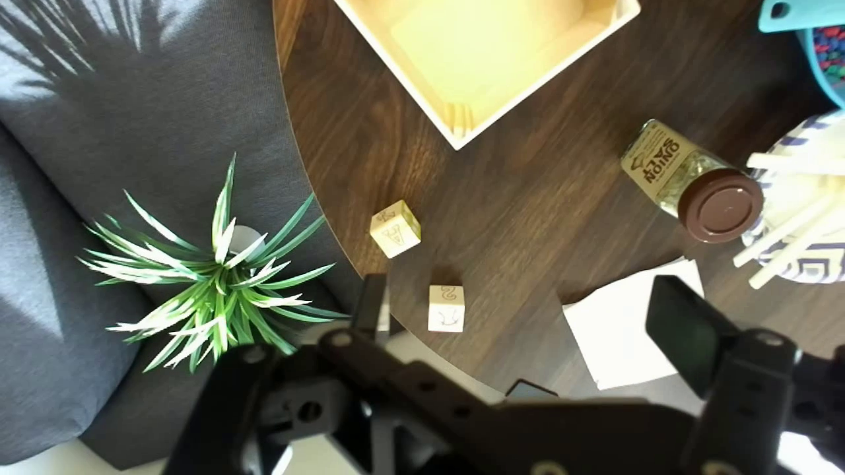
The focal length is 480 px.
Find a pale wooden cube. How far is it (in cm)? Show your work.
Location: (446, 308)
Opposite edges: (445, 332), (447, 285)
Span in the image = √((447 − 445)² + (332 − 285)²) = 47 px
Physical span ≈ 4.2 cm
Depth = focal length × physical span ÷ span in the image = 480 × 4.2 ÷ 47 = 42.9 cm
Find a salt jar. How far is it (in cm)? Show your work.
Location: (686, 178)
Opposite edges: (671, 214), (712, 154)
Span in the image = √((712 − 671)² + (214 − 154)²) = 73 px
Physical span ≈ 4.3 cm
Depth = focal length × physical span ÷ span in the image = 480 × 4.3 ÷ 73 = 28.3 cm
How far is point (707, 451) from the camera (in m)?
0.073
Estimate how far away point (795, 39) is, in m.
0.338
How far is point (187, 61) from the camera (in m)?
0.939
